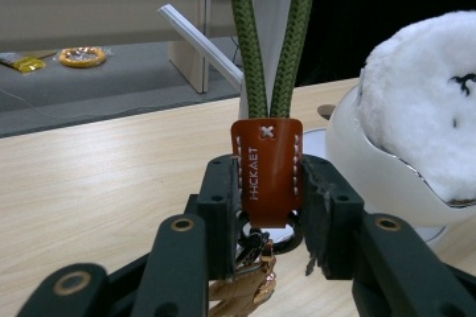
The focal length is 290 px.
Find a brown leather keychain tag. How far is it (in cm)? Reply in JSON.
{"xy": [266, 138], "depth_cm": 9.7}
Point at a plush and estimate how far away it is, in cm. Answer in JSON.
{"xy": [439, 108], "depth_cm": 19.1}
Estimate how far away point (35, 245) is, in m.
0.21
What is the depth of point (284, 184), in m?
0.10
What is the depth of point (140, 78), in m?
1.65
